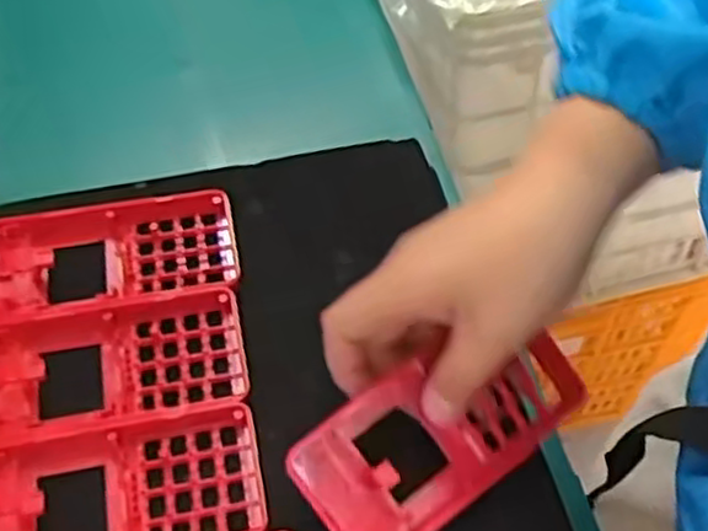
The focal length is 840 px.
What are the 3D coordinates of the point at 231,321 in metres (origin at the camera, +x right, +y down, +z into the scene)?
(-0.060, 0.027, 0.412)

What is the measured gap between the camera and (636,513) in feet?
1.63

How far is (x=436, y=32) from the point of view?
0.58 metres

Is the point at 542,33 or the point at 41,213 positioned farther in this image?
the point at 542,33

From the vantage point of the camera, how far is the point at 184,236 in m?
0.44

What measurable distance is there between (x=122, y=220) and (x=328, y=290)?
0.373 feet

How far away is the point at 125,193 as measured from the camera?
462mm

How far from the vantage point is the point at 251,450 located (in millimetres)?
376

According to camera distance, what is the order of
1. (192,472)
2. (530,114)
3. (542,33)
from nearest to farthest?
(192,472)
(542,33)
(530,114)

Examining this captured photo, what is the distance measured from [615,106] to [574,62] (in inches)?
1.23

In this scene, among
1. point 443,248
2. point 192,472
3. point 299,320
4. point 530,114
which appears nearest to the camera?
point 443,248

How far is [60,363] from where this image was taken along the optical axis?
40.1 cm

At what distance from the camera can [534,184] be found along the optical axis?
1.029 feet

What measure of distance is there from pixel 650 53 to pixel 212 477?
249 mm

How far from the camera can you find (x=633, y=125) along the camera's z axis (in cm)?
30.9

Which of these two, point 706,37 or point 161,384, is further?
point 161,384

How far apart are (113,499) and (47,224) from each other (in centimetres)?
15.2

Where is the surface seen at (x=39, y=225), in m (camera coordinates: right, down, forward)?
(-0.161, -0.020, 0.437)

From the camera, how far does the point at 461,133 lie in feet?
2.11

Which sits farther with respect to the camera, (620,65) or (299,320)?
(299,320)

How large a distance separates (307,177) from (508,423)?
18.6 centimetres

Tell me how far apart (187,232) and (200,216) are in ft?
0.04

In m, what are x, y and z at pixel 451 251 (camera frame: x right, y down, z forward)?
(0.038, -0.005, 0.324)
